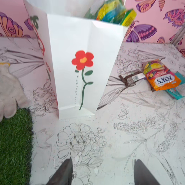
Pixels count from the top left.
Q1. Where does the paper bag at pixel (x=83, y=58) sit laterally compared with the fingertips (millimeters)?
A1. left 32 millimeters

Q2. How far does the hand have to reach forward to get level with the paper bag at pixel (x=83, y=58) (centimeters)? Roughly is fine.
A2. ~16 centimeters

